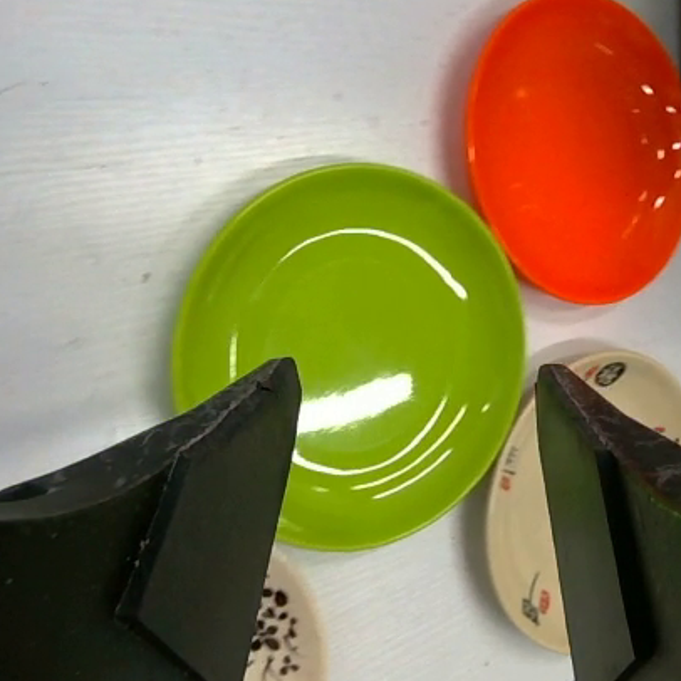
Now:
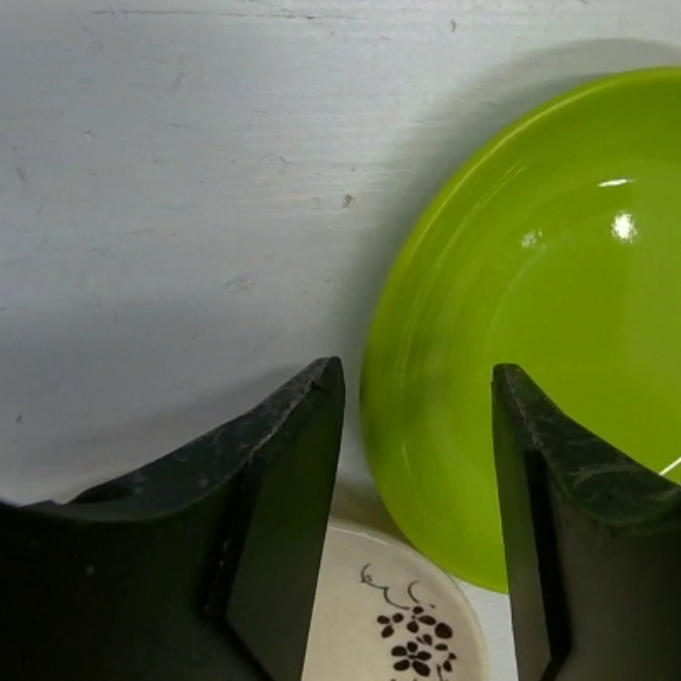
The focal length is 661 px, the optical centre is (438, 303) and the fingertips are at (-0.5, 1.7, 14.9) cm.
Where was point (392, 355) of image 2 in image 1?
[188, 376]
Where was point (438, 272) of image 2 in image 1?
[215, 313]
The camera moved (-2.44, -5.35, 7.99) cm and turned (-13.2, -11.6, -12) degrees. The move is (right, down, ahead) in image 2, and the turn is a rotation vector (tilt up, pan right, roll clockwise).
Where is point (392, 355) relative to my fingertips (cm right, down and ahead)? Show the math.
Same point in image 1: (188, 376)
Lens distortion: small
With the camera's turn undone = (188, 376) rotated by (13.2, 11.6, 12) degrees = (336, 186)
Shift in y = 186 - 355 = -169 px
Pixels from centre = 186 - 303 = -117 px
Depth = (focal length * move down - pixels from centre * move ahead) / shift = (661 * (-5.35) - (-117) * 7.99) / (-169) = (-3536.35 - (-934.83)) / (-169) = -2601.52 / (-169) = 15.4 cm
Right of the camera = (x - centre x) * depth / focal length = (392 - 438) * 15.4 / 661 = -1.1 cm
Down from the camera = (y - centre y) * depth / focal length = (355 - 303) * 15.4 / 661 = 1.2 cm
From the fingertips = (right, down, depth) - fingertips = (-1.1, 1.2, 15.4) - (-0.5, 1.7, 14.9) = (-0.6, -0.5, 0.5) cm
Between the fingers? maybe
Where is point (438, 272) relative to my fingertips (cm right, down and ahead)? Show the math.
Same point in image 1: (215, 313)
Lens distortion: small
With the camera's turn undone = (215, 313) rotated by (13.2, 11.6, 12) degrees = (370, 130)
Shift in y = 130 - 272 = -142 px
Pixels from centre = 130 - 303 = -173 px
Depth = (focal length * move down - pixels from centre * move ahead) / shift = (661 * (-5.35) - (-173) * 7.99) / (-142) = (-3536.35 - (-1382.27)) / (-142) = -2154.08 / (-142) = 15.2 cm
Right of the camera = (x - centre x) * depth / focal length = (438 - 438) * 15.2 / 661 = 0.0 cm
Down from the camera = (y - centre y) * depth / focal length = (272 - 303) * 15.2 / 661 = -0.7 cm
From the fingertips = (right, down, depth) - fingertips = (0.0, -0.7, 15.2) - (-0.5, 1.7, 14.9) = (0.5, -2.4, 0.3) cm
Between the fingers? no
